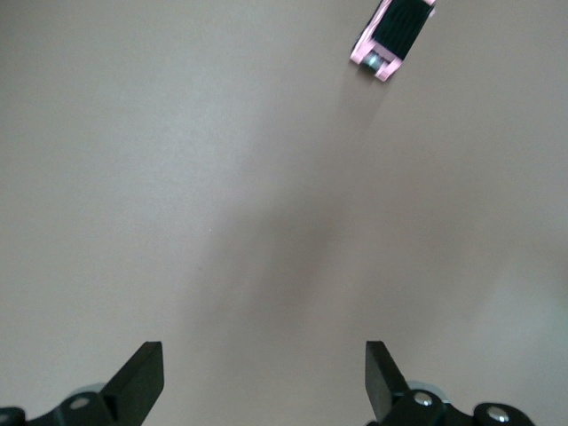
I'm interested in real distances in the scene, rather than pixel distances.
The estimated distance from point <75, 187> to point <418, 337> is 0.448 m.
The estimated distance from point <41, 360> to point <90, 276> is 0.111 m.
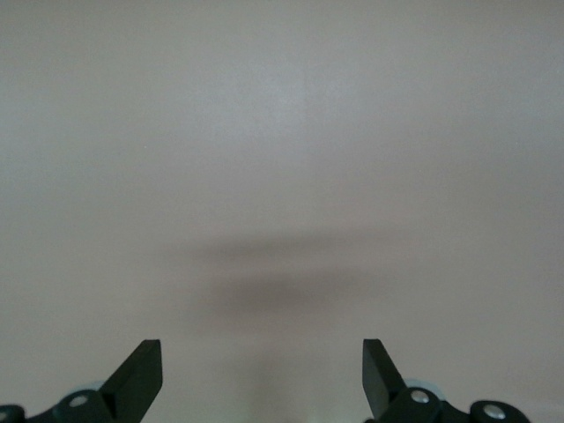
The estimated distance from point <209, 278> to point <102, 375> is 0.285 m.
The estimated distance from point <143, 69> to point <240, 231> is 0.306 m.
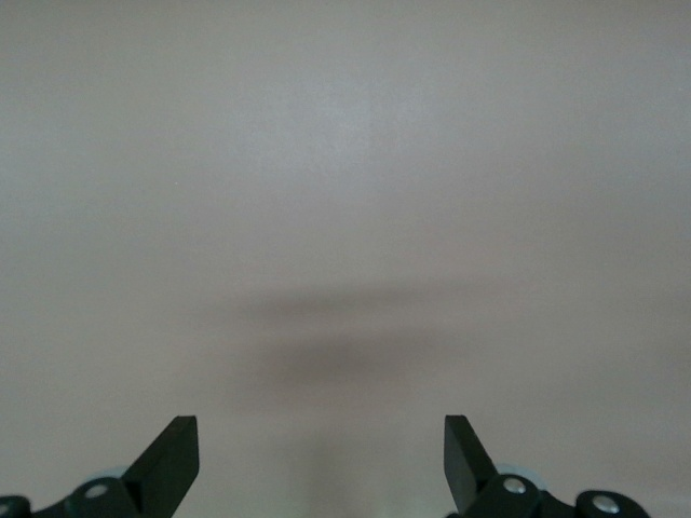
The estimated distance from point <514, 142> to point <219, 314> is 0.471 m.
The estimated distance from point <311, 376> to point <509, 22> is 0.548 m.
